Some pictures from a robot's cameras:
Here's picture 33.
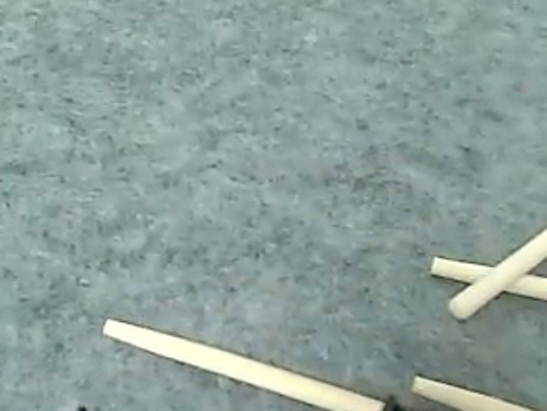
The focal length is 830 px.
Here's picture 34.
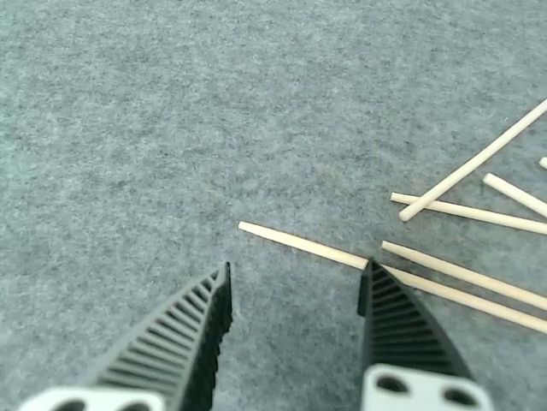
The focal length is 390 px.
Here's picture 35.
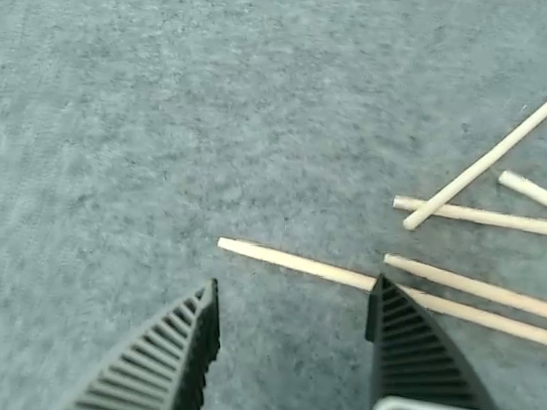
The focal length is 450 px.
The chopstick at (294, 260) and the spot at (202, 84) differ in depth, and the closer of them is the chopstick at (294, 260).
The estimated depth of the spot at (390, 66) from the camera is 24.6 cm.
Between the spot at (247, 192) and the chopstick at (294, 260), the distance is 4.0 cm.
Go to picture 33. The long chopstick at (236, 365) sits 19.3 cm from the camera.
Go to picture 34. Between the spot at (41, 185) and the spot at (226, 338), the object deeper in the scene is the spot at (41, 185).
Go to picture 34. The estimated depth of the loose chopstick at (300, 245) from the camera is 19.4 cm.
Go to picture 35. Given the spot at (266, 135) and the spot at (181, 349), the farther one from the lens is the spot at (266, 135).
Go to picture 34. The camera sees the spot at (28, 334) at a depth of 17.4 cm.
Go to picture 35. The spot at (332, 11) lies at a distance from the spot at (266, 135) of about 9.3 cm.
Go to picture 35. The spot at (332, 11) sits 26.1 cm from the camera.
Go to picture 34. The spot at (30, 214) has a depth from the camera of 20.0 cm.
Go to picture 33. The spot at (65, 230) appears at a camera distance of 20.5 cm.
